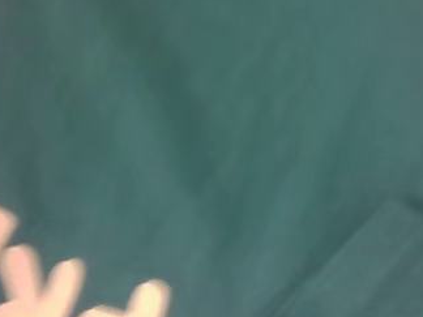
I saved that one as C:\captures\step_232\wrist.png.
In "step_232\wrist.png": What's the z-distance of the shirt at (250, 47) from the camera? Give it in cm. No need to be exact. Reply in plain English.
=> From where the picture was taken, the shirt at (250, 47) is about 34 cm away.
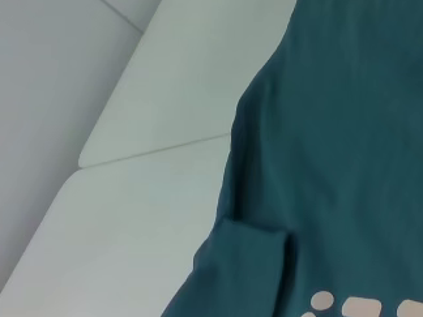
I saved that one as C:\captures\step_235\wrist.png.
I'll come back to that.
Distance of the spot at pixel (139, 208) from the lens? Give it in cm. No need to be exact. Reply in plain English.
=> The spot at pixel (139, 208) sits 73 cm from the camera.
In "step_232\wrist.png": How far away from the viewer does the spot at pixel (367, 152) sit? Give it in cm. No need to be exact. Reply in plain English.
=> The depth of the spot at pixel (367, 152) is 31 cm.
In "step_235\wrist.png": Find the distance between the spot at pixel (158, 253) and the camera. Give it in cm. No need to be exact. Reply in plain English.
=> The distance between the lens and the spot at pixel (158, 253) is 66 cm.
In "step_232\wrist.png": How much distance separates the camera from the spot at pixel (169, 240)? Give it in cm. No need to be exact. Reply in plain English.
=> The range from the camera to the spot at pixel (169, 240) is 31 cm.
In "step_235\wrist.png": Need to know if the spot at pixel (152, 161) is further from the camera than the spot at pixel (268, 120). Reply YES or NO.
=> YES
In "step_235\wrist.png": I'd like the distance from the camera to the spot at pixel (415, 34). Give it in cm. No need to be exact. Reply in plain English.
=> The z-distance from the camera to the spot at pixel (415, 34) is 55 cm.
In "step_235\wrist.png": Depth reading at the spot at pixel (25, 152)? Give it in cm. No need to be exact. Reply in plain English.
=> The z-distance from the camera to the spot at pixel (25, 152) is 94 cm.
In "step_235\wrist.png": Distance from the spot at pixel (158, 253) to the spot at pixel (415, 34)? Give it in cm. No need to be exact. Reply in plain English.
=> In the real scene, the spot at pixel (415, 34) and the spot at pixel (158, 253) are separated by 27 cm, point to point.
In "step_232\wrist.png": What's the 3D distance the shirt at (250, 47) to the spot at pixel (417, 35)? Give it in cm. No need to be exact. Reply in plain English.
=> The actual distance between the shirt at (250, 47) and the spot at pixel (417, 35) is close to 7 cm.
